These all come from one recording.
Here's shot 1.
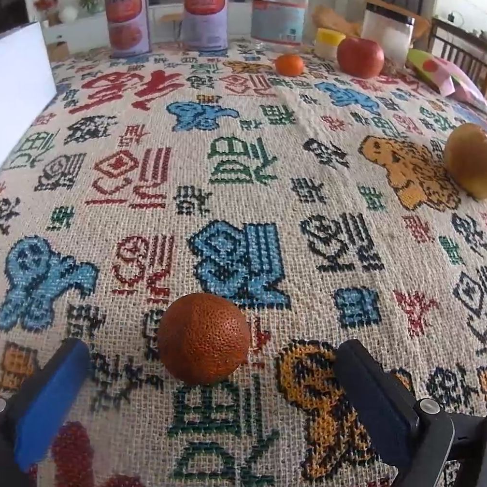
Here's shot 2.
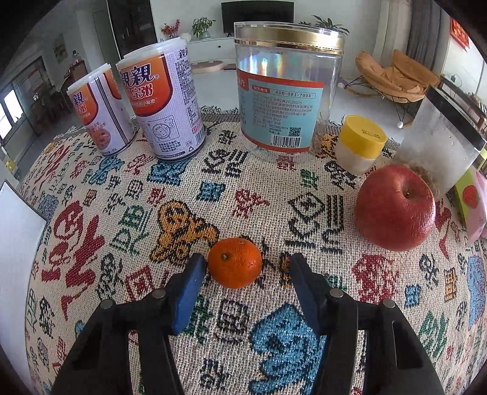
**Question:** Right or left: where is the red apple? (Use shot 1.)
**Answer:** right

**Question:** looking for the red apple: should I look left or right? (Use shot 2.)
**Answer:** right

